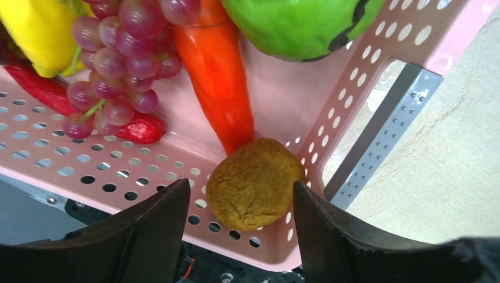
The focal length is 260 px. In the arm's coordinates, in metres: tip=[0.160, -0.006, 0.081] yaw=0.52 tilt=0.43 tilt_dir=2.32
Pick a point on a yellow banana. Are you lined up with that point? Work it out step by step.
Yellow banana: at (35, 35)
Spot straight below the gripper: (243, 176)
Gap right in the image ≈ -0.112 m
Gap up in the image ≈ 0.078 m
Image right, in the arm's axes = (cos(yaw), sin(yaw)) = (cos(0.52), sin(0.52)) = (0.868, 0.497)
Image up, in the arm's axes = (-sin(yaw), cos(yaw)) = (-0.497, 0.868)
Move = gap right × image right + gap up × image up = -0.112 × (0.868, 0.497) + 0.078 × (-0.497, 0.868) = (-0.136, 0.012) m
Goal = tip + move = (0.160, -0.006) + (-0.136, 0.012) = (0.024, 0.006) m
Length of the move = √((-0.136)² + 0.012²) = 0.137 m
Lined up (within 0.02 m)? 0.137 ≥ 0.02, so no
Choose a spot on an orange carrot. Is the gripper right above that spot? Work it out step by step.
Orange carrot: at (218, 76)
Spot straight below the gripper: (243, 176)
Gap right in the image ≈ -0.019 m
Gap up in the image ≈ 0.055 m
Image right, in the arm's axes = (cos(yaw), sin(yaw)) = (cos(0.52), sin(0.52)) = (0.868, 0.497)
Image up, in the arm's axes = (-sin(yaw), cos(yaw)) = (-0.497, 0.868)
Move = gap right × image right + gap up × image up = -0.019 × (0.868, 0.497) + 0.055 × (-0.497, 0.868) = (-0.044, 0.038) m
Goal = tip + move = (0.160, -0.006) + (-0.044, 0.038) = (0.116, 0.032) m
Length of the move = √((-0.044)² + 0.038²) = 0.058 m
Lined up (within 0.02 m)? 0.058 ≥ 0.02, so no
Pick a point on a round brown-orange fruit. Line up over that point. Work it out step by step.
Round brown-orange fruit: at (255, 184)
Spot straight below the gripper: (243, 176)
Gap right in the image ≈ 0.008 m
Gap up in the image ≈ -0.004 m
Image right, in the arm's axes = (cos(yaw), sin(yaw)) = (cos(0.52), sin(0.52)) = (0.868, 0.497)
Image up, in the arm's axes = (-sin(yaw), cos(yaw)) = (-0.497, 0.868)
Move = gap right × image right + gap up × image up = 0.008 × (0.868, 0.497) + (-0.004) × (-0.497, 0.868) = (0.009, 0.001) m
Goal = tip + move = (0.160, -0.006) + (0.009, 0.001) = (0.169, -0.005) m
Length of the move = √(0.009² + 0.001²) = 0.009 m
Lined up already (within 0.02 m)? 0.009 < 0.02, so yes
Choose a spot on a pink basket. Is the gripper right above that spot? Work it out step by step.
Pink basket: at (383, 53)
Spot straight below the gripper: (243, 176)
Gap right in the image ≈ 0.076 m
Gap up in the image ≈ 0.072 m
Image right, in the arm's axes = (cos(yaw), sin(yaw)) = (cos(0.52), sin(0.52)) = (0.868, 0.497)
Image up, in the arm's axes = (-sin(yaw), cos(yaw)) = (-0.497, 0.868)
Move = gap right × image right + gap up × image up = 0.076 × (0.868, 0.497) + 0.072 × (-0.497, 0.868) = (0.030, 0.100) m
Goal = tip + move = (0.160, -0.006) + (0.030, 0.100) = (0.190, 0.094) m
Length of the move = √(0.030² + 0.100²) = 0.104 m
Lined up (within 0.02 m)? 0.104 ≥ 0.02, so no
